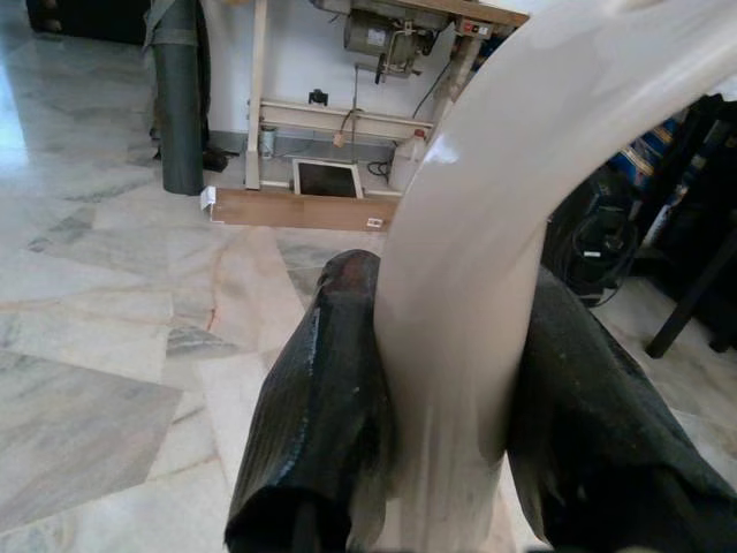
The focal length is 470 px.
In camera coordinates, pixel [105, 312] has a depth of 41.4 inches.
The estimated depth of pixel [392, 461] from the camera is 2.7 inches.
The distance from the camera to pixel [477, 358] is 2.4 inches.
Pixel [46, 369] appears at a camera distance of 35.6 inches.
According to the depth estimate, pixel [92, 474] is 30.0 inches from the camera.
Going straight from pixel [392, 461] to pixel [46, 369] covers 41.7 inches.
